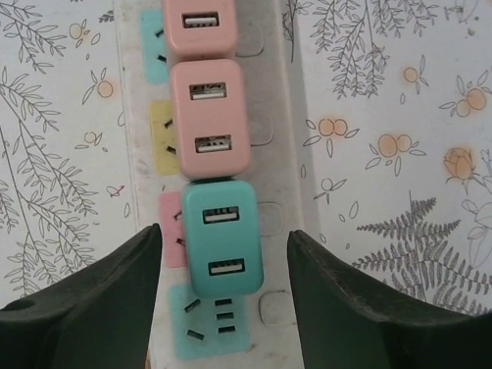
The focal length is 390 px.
Treating the picture as a map oriented with south at the top, which is further south: the end teal plug or the empty teal socket? Return JSON.
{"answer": "the end teal plug"}
Which is safer from a crop that removes the top part of the photo, the empty teal socket or the end teal plug? Return JSON.
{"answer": "the empty teal socket"}
